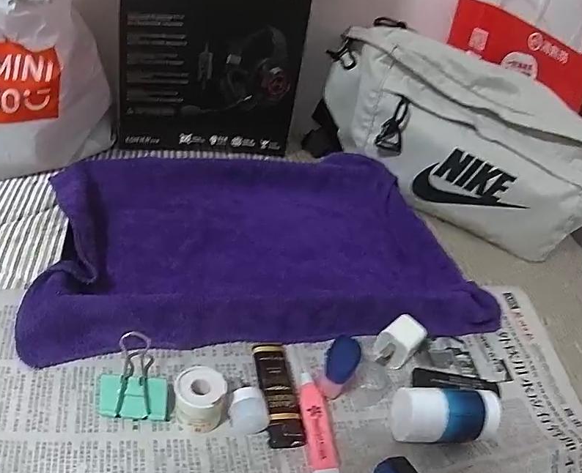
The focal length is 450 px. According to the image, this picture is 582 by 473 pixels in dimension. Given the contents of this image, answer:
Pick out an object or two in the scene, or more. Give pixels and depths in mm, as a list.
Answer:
- mint binder clip (136,395): 250 mm
- pink highlighter (317,435): 251 mm
- small white jar (246,407): 251 mm
- white charger plug (400,340): 320 mm
- dark flat tube (281,395): 275 mm
- purple towel (242,241): 407 mm

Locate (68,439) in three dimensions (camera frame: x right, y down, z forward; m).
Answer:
(-0.129, 0.118, 0.221)

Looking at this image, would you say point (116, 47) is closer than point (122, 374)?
No

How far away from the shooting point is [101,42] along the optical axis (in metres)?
0.47

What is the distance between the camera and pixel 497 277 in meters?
0.47

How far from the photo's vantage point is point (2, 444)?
20.3 centimetres

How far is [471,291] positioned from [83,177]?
363 mm

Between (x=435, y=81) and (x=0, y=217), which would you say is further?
(x=435, y=81)

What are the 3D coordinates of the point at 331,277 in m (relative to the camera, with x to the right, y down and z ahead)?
(0.035, 0.035, 0.390)

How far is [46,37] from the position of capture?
1.111 ft

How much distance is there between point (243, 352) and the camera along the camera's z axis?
1.015 ft

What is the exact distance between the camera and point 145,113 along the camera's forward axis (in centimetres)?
50.4

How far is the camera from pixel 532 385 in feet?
1.14

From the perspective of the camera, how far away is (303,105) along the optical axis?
643 millimetres

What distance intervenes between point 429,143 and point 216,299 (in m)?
0.33

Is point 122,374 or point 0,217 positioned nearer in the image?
point 122,374

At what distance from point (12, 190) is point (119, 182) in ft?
0.43

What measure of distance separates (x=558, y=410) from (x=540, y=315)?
0.13 m
